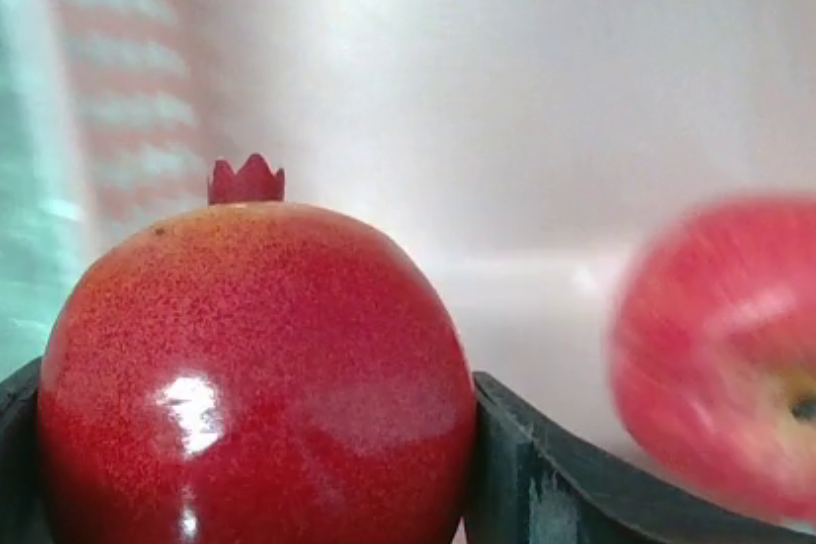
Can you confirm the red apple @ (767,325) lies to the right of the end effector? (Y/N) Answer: Y
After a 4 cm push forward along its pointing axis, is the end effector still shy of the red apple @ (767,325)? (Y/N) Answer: N
